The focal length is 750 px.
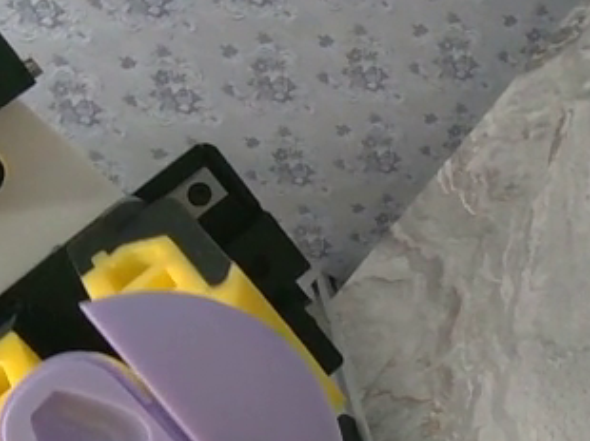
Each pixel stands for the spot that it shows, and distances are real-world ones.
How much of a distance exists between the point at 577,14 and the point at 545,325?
29.9 cm

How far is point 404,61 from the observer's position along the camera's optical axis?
0.70 metres

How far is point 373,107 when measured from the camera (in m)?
0.71

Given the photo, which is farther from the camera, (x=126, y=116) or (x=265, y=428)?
(x=126, y=116)

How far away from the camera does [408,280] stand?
638 millimetres

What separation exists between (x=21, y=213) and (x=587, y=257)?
38.5 cm

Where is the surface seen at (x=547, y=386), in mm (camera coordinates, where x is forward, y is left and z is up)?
(441, -156, -103)

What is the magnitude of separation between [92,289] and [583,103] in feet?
1.62

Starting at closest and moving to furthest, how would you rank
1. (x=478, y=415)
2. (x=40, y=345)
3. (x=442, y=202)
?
1. (x=40, y=345)
2. (x=478, y=415)
3. (x=442, y=202)

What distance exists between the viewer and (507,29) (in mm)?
697

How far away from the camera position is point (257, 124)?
0.71m

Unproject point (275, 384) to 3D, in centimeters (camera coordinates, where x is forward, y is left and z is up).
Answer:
(9.5, 0.2, -2.1)

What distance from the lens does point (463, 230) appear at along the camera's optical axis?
0.60m

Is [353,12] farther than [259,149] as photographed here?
No

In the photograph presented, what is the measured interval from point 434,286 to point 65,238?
0.45m

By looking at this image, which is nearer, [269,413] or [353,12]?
[269,413]

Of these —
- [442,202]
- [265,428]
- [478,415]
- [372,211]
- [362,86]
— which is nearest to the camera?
[265,428]

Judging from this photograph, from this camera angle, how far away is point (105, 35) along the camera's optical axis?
2.158 ft

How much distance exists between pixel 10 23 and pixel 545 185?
0.45m

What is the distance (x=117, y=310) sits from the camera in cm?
9.6

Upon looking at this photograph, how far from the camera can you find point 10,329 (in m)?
0.16

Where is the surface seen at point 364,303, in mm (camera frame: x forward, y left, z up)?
(683, -65, -77)

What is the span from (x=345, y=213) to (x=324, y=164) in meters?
0.06
